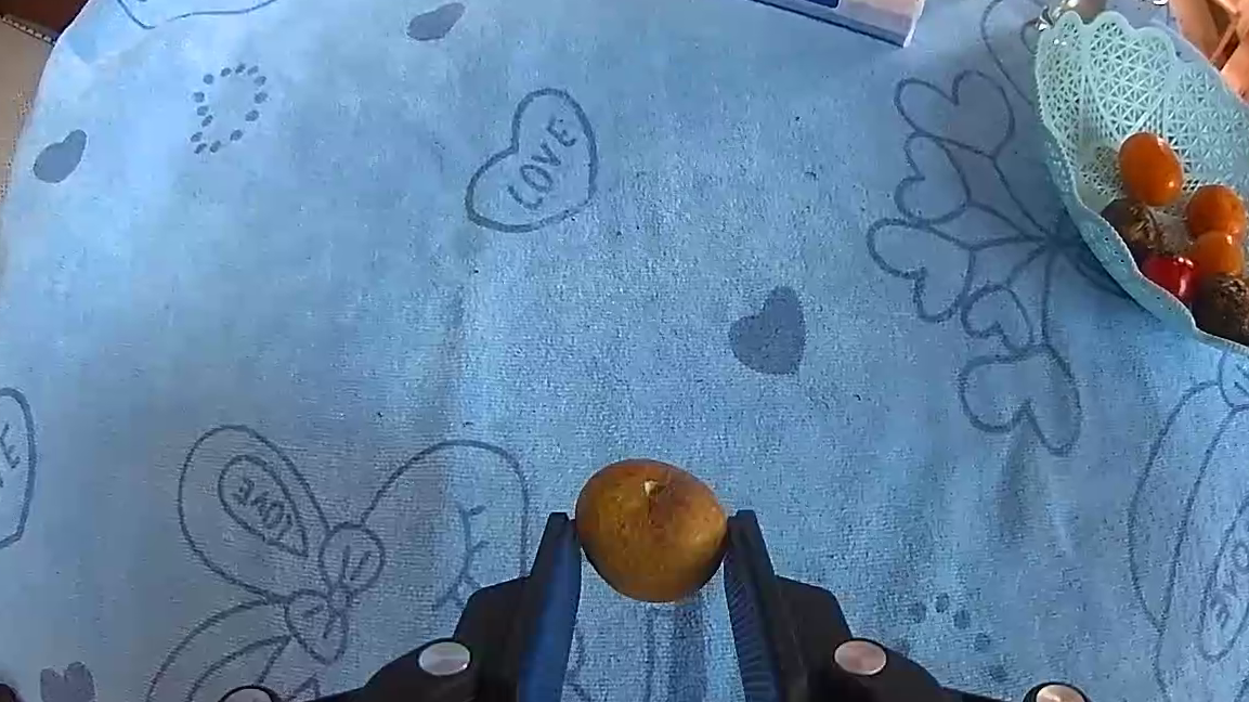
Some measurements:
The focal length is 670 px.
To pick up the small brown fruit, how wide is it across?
27 mm
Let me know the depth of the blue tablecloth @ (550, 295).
261 mm
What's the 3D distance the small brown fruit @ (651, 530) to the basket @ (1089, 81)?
370 mm
